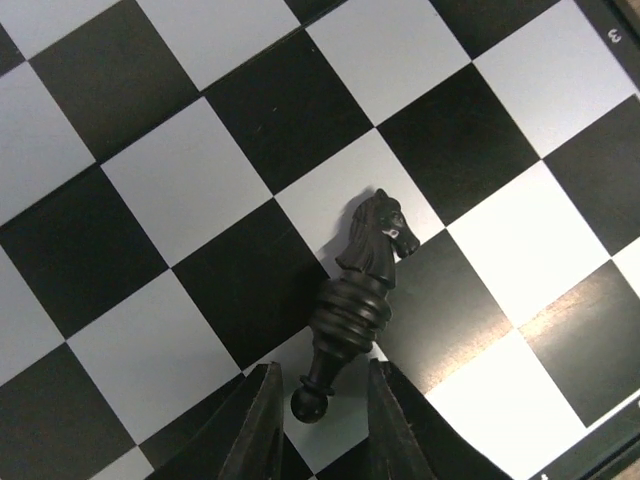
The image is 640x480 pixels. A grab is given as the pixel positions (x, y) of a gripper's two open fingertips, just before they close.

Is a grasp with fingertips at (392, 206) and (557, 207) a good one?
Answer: No

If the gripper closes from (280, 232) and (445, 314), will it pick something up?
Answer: Yes

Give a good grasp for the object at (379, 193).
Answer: [[276, 264], [417, 334]]

